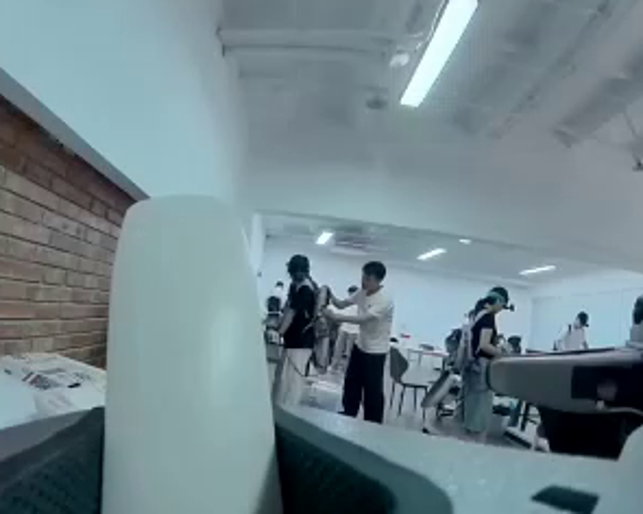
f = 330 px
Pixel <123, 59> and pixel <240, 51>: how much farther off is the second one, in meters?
1.29 m
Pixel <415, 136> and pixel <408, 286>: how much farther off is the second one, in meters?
1.73 m
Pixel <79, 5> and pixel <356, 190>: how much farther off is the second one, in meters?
3.15 m
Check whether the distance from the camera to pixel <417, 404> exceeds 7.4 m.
no
